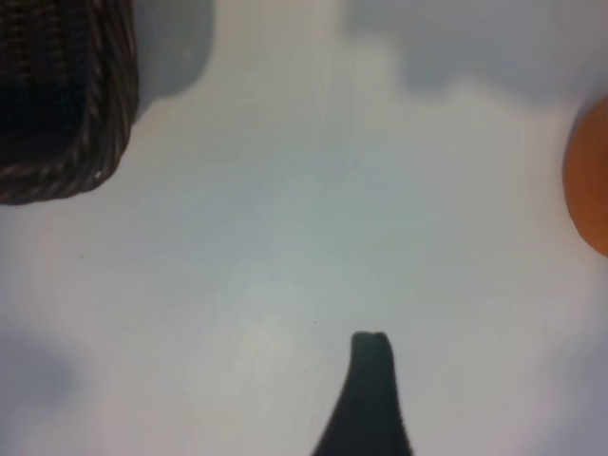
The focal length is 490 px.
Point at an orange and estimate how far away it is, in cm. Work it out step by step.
Pixel: (590, 180)
Endpoints: (585, 103), (585, 240)
Span in pixels = 240 - 103 = 137 px
Actual span: about 6.2 cm
Depth = focal length * actual span / span in pixels = 490 * 6.2 / 137 = 22.2 cm
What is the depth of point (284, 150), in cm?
22.9
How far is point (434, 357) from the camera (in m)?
0.230
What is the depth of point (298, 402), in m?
0.234
